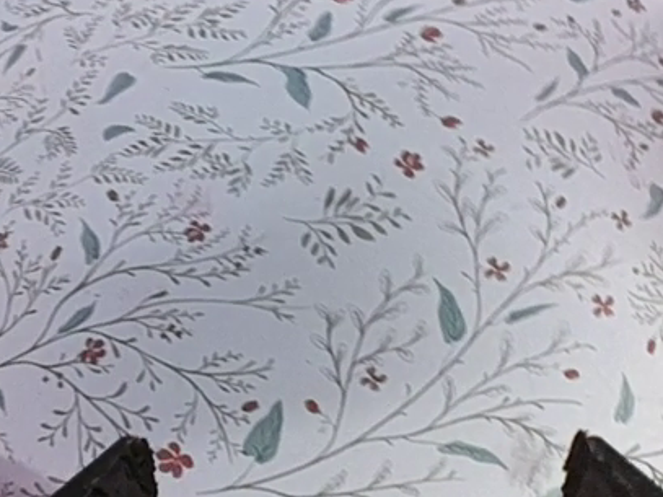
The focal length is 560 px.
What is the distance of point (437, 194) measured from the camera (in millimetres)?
307

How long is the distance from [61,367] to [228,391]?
0.10 metres

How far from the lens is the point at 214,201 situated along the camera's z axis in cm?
31.8

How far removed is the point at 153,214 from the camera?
318 mm

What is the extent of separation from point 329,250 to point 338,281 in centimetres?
1.8

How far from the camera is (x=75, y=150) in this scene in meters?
0.34

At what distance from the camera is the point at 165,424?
270mm

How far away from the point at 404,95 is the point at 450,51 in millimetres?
49

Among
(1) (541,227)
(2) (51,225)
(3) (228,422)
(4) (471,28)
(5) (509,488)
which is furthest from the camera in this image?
(4) (471,28)

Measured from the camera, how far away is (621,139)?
31.1 centimetres

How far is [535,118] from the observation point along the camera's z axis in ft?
1.05

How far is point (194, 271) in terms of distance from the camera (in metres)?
0.30

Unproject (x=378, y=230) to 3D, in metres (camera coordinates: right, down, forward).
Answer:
(0.026, -0.010, 0.302)

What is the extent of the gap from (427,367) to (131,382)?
155 mm

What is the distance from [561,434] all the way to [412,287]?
0.357 ft

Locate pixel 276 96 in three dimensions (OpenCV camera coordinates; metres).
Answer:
(-0.036, -0.096, 0.342)

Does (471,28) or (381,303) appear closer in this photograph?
(381,303)

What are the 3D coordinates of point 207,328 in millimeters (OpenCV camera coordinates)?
(-65, 43, 289)

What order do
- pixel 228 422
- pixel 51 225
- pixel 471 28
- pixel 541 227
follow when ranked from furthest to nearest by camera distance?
pixel 471 28
pixel 51 225
pixel 541 227
pixel 228 422

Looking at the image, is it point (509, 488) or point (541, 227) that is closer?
point (509, 488)

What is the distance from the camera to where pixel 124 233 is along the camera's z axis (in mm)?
314

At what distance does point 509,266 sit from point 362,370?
9.5cm

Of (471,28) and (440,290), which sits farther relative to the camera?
(471,28)
